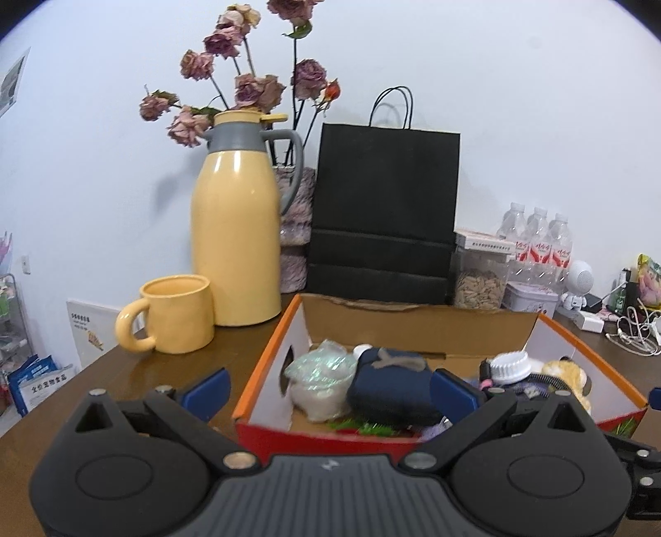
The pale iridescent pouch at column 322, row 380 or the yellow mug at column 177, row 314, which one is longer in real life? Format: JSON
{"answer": "yellow mug"}
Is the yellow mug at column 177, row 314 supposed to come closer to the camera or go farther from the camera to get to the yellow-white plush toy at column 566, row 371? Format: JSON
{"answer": "closer"}
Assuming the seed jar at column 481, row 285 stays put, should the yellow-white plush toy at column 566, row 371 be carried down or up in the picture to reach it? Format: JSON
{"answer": "up"}
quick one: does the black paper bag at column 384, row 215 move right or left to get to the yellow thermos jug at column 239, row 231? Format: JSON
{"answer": "left"}
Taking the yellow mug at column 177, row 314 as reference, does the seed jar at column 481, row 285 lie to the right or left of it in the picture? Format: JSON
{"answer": "right"}
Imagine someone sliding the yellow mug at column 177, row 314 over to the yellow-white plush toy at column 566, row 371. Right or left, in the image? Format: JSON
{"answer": "right"}
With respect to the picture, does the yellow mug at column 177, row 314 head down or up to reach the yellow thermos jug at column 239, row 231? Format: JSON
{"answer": "up"}
